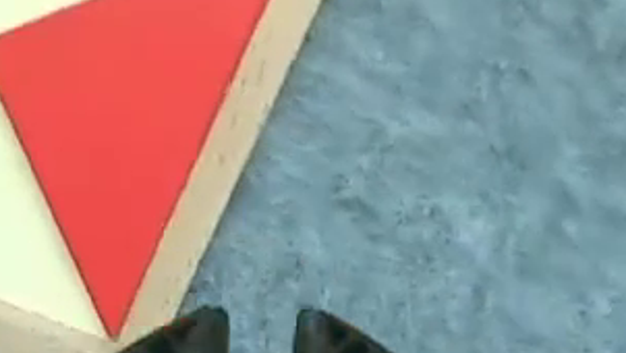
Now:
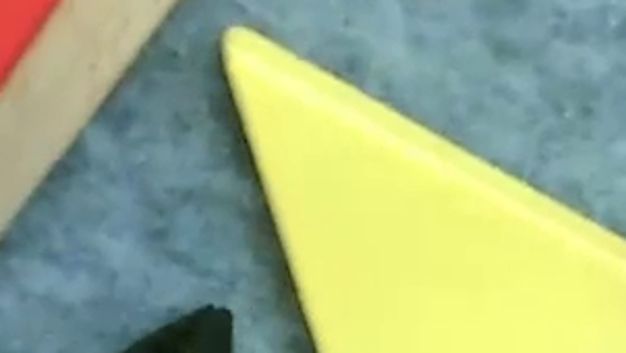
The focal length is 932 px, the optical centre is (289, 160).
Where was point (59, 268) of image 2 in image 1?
out of view
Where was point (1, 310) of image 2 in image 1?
out of view
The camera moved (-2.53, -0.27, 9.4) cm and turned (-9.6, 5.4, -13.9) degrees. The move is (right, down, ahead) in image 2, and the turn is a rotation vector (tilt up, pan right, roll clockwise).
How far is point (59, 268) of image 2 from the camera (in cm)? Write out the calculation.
Match in image 1: out of view, so can't triangulate
Depth ≈ 11.5 cm
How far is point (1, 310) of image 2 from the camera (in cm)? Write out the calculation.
Match in image 1: out of view, so can't triangulate
Depth ≈ 11.8 cm
